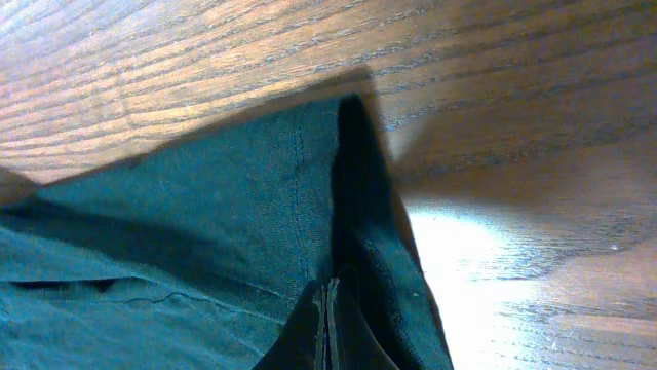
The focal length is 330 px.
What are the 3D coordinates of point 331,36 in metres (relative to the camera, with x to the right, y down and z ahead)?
(0.002, -0.046, 0.105)

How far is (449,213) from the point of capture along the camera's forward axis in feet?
0.35

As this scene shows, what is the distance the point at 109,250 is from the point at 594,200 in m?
0.21

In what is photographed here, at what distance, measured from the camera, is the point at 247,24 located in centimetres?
11.6

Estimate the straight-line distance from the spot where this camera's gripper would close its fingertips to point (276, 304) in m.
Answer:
0.06

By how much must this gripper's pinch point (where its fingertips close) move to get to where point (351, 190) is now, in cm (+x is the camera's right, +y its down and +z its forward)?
(0.9, -3.2, 2.0)

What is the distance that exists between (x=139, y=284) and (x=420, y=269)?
6.05 inches

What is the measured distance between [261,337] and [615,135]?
152 mm

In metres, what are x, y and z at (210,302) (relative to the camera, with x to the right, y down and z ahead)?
(-0.056, 0.058, 0.163)

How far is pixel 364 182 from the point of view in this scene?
0.11m

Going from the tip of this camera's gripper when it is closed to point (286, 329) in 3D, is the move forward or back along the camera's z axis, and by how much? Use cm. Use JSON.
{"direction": "back", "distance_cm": 2.9}

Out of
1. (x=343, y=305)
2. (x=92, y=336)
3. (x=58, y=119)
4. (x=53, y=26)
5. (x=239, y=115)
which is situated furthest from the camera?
(x=92, y=336)

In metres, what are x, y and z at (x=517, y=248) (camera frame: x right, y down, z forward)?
(0.058, 0.019, 0.100)

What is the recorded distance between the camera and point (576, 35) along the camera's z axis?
79mm

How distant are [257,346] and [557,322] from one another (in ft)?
0.41

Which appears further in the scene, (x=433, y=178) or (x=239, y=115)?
(x=239, y=115)

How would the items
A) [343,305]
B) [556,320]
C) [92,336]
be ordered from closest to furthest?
[343,305] < [556,320] < [92,336]

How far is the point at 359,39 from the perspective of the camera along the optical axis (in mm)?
101

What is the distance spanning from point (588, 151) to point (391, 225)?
2.28 inches

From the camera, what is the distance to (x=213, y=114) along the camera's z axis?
0.14 m

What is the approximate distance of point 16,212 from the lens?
0.22 metres

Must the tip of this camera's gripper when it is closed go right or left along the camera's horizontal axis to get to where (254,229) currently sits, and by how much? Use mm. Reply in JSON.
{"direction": "left", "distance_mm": 29}

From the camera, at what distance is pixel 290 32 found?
11.0 cm

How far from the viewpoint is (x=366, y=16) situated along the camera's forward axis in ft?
0.32

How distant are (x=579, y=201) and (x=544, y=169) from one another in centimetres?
1.2

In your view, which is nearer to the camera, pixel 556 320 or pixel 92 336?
pixel 556 320
